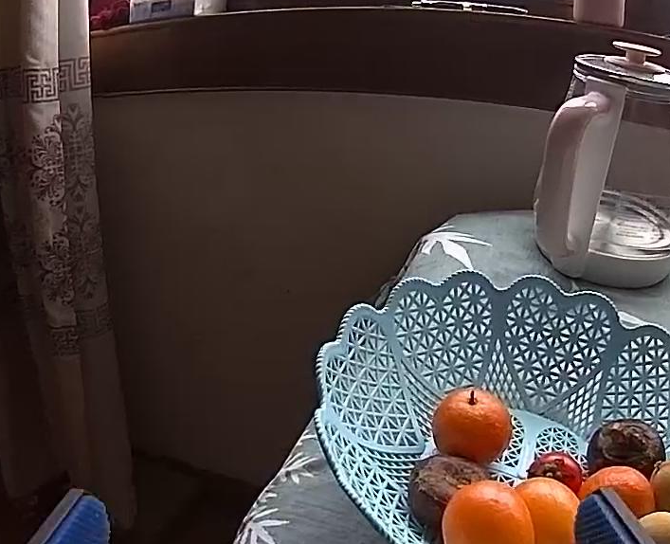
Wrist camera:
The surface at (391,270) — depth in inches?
about 32.1 in

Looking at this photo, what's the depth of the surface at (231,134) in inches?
about 32.6 in

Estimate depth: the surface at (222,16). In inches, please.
about 30.1 in

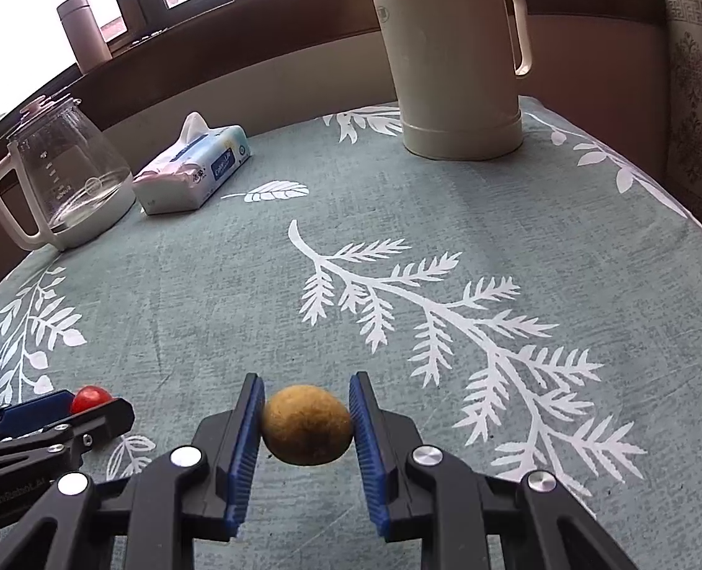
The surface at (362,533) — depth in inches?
about 4.7 in

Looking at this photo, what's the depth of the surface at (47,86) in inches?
about 22.2 in

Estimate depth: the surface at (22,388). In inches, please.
about 8.4 in

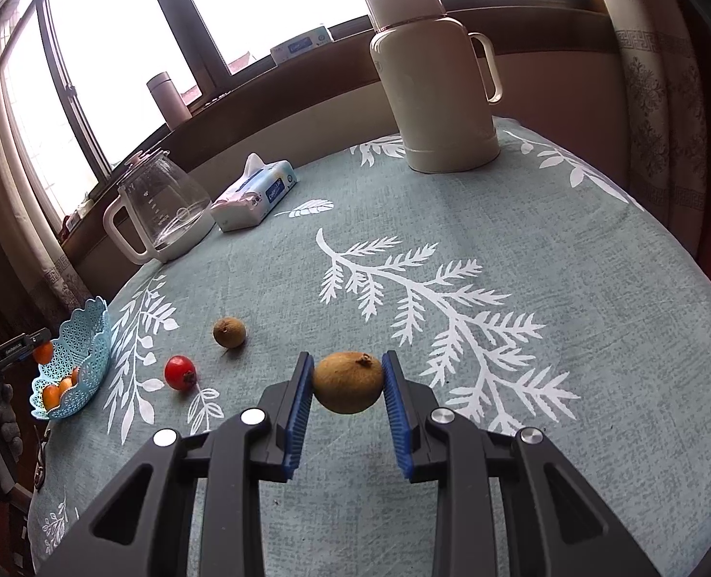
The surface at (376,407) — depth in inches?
about 5.8 in

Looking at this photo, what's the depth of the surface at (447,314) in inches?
about 6.8 in

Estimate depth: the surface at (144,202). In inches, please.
about 16.4 in

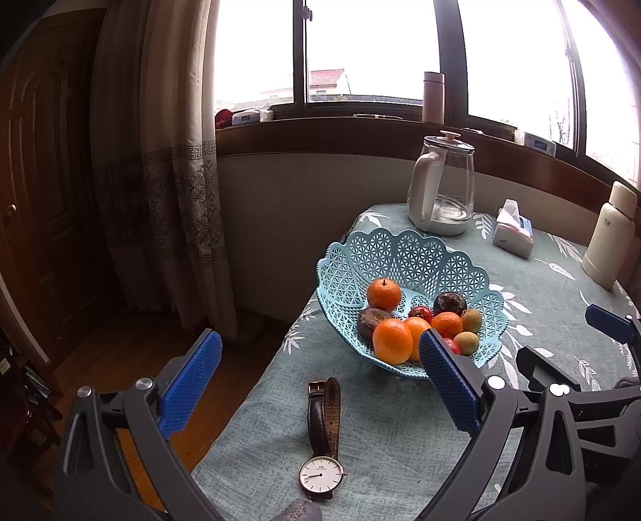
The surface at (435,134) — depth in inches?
about 22.1 in

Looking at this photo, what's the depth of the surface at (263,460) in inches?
about 5.5 in

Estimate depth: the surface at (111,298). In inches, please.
about 45.4 in

